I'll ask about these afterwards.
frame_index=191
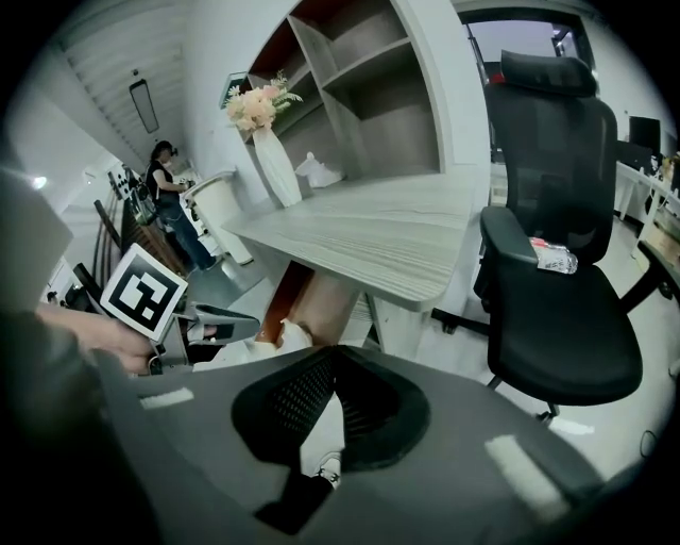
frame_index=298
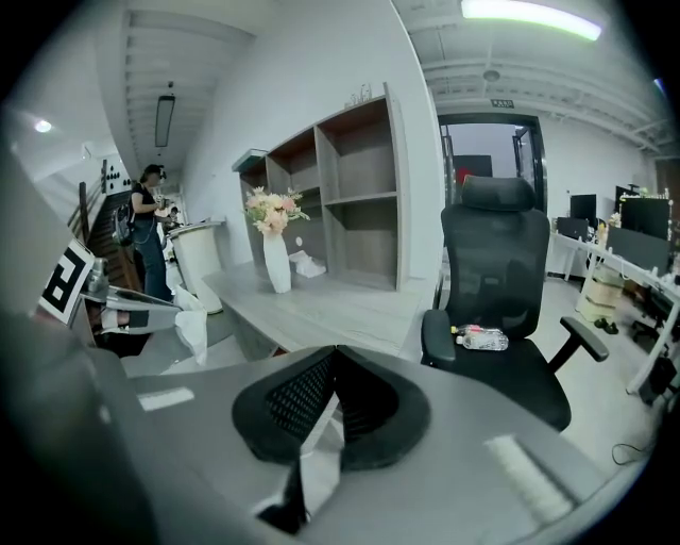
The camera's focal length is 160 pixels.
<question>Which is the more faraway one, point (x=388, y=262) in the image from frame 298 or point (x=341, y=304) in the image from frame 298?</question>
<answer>point (x=388, y=262) in the image from frame 298</answer>
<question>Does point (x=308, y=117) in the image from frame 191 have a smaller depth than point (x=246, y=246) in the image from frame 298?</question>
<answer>yes</answer>
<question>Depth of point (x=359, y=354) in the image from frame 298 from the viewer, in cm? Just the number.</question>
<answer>9.2</answer>
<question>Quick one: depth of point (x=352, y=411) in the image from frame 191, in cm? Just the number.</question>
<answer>8.2</answer>
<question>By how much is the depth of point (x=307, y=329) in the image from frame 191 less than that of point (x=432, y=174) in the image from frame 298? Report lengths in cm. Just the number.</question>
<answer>11.9</answer>
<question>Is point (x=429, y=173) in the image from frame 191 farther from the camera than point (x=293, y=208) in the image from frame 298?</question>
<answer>no</answer>
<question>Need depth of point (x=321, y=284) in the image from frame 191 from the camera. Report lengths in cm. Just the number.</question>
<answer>33.6</answer>
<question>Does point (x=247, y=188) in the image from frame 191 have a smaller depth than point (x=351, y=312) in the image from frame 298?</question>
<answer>no</answer>
